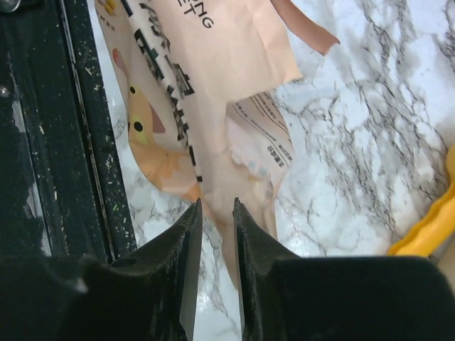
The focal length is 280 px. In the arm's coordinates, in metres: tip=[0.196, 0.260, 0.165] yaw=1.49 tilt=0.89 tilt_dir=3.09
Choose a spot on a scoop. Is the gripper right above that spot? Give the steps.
Scoop: at (429, 234)
Spot straight below the gripper: (220, 205)
Error right in the image ≈ 0.192 m
Error up in the image ≈ -0.040 m
Image right, in the arm's axes = (cos(yaw), sin(yaw)) = (cos(1.49), sin(1.49)) = (0.081, 0.997)
Image up, in the arm's axes = (-sin(yaw), cos(yaw)) = (-0.997, 0.081)
Move = error right × image right + error up × image up = 0.192 × (0.081, 0.997) + (-0.040) × (-0.997, 0.081) = (0.055, 0.188) m
Goal = tip + move = (0.196, 0.260) + (0.055, 0.188) = (0.251, 0.448) m
Distance to move = √(0.055² + 0.188²) = 0.196 m
Lined up (within 0.02 m)? 0.196 ≥ 0.02, so no
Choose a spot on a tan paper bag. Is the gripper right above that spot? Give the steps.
Tan paper bag: at (197, 63)
Spot straight below the gripper: (220, 205)
Error right in the image ≈ -0.012 m
Error up in the image ≈ 0.080 m
Image right, in the arm's axes = (cos(yaw), sin(yaw)) = (cos(1.49), sin(1.49)) = (0.081, 0.997)
Image up, in the arm's axes = (-sin(yaw), cos(yaw)) = (-0.997, 0.081)
Move = error right × image right + error up × image up = -0.012 × (0.081, 0.997) + 0.080 × (-0.997, 0.081) = (-0.081, -0.005) m
Goal = tip + move = (0.196, 0.260) + (-0.081, -0.005) = (0.115, 0.255) m
Distance to move = √((-0.081)² + (-0.005)²) = 0.081 m
Lined up (within 0.02 m)? 0.081 ≥ 0.02, so no
